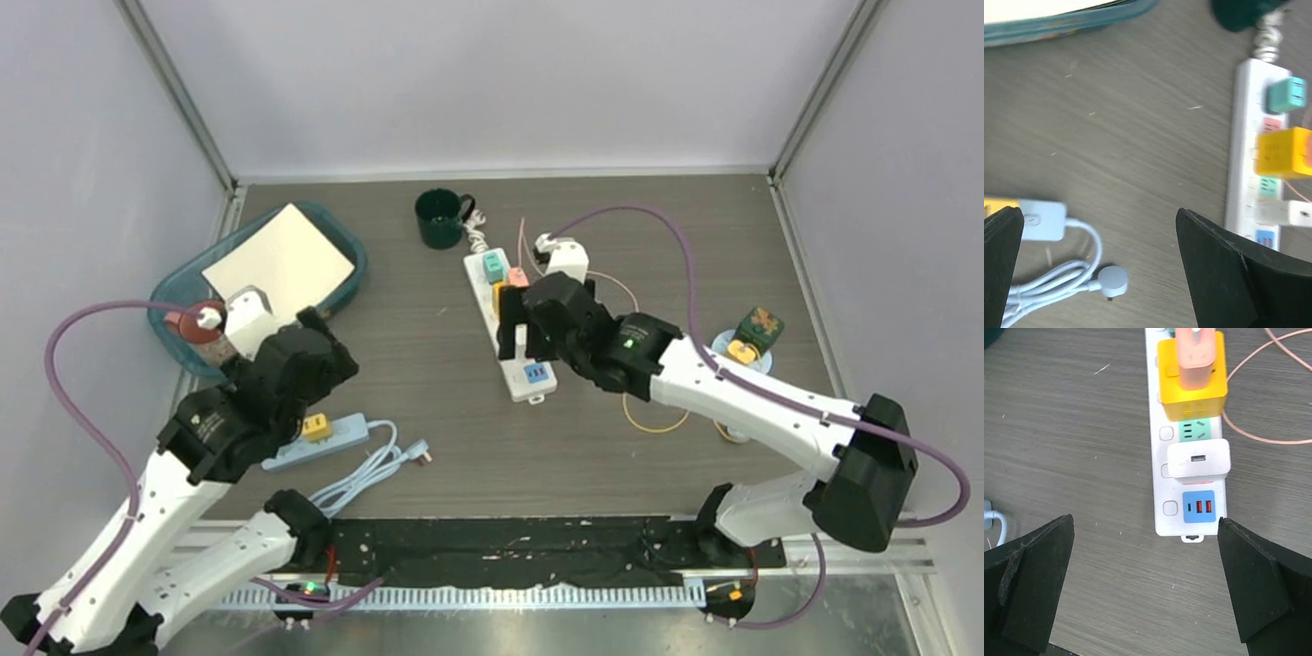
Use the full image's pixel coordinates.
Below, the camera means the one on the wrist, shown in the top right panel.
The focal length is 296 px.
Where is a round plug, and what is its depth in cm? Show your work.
Pixel: (1112, 280)
Edges: (1107, 265), (1118, 295)
Apparent size = √((1118 - 1107)² + (295 - 265)²) = 32 px
Physical size ≈ 3.7 cm
Depth = focal length · physical size / apparent size = 296 · 3.7 / 32 = 34.2 cm
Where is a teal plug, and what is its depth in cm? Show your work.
Pixel: (1286, 95)
Edges: (1283, 79), (1287, 112)
Apparent size = √((1287 - 1283)² + (112 - 79)²) = 33 px
Physical size ≈ 4.5 cm
Depth = focal length · physical size / apparent size = 296 · 4.5 / 33 = 40.4 cm
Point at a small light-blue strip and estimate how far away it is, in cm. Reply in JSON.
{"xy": [1040, 219], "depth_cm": 32.5}
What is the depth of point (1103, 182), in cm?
37.9
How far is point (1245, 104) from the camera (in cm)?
42.6
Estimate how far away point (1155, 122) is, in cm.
40.6
